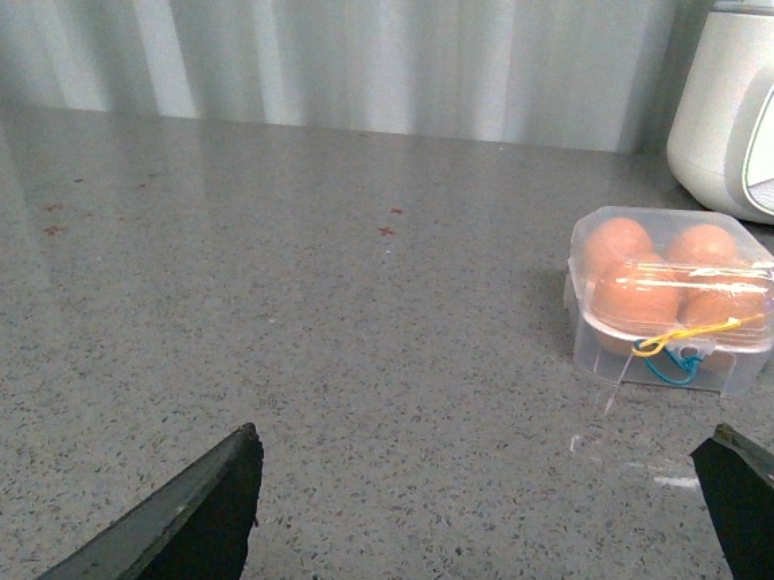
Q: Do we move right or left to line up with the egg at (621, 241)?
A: right
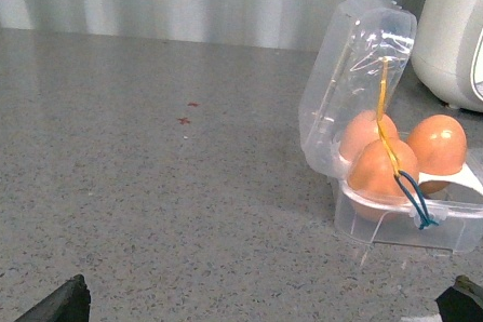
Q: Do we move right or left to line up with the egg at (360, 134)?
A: right
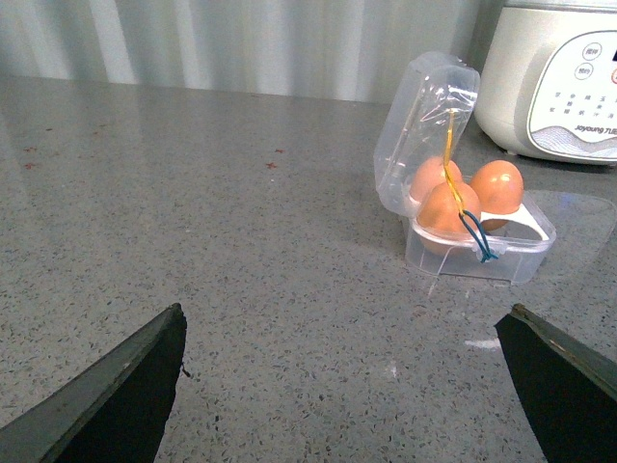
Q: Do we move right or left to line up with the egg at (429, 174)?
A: right
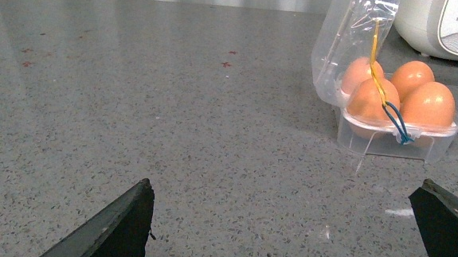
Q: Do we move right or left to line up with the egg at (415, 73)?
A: right
